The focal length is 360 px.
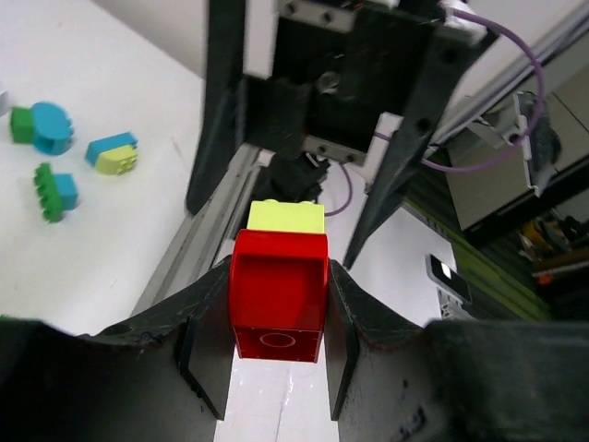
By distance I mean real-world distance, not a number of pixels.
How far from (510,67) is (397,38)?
2.126ft

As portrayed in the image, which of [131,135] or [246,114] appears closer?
[246,114]

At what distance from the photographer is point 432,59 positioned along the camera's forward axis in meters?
0.17

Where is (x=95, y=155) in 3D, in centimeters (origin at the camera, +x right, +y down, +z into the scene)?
(-26.0, -8.6, 47.1)

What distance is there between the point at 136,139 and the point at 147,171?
4.8 cm

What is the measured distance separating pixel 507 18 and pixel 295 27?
2.086 ft

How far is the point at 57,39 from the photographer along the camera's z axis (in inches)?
22.74

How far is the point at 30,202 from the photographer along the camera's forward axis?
1.348ft

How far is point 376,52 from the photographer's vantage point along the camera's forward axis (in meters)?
0.19

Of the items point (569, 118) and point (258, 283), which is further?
point (569, 118)

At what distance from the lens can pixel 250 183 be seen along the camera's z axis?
670 mm

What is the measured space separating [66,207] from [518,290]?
441.3cm

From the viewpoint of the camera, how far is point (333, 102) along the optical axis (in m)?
0.23

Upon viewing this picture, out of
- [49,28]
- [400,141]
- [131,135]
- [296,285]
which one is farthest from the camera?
[49,28]

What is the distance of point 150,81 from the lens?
0.65 metres

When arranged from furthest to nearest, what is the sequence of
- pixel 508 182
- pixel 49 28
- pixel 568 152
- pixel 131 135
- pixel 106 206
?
pixel 508 182
pixel 568 152
pixel 49 28
pixel 131 135
pixel 106 206

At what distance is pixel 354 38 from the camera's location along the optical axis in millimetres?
187

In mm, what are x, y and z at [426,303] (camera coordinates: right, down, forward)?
(287, 179, 786)

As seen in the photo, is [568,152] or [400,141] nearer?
[400,141]

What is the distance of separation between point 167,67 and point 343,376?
75.6cm

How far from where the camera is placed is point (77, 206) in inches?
17.38

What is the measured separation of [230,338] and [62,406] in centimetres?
8.6

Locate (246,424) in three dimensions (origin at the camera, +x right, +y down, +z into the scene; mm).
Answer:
(-55, 234, 412)
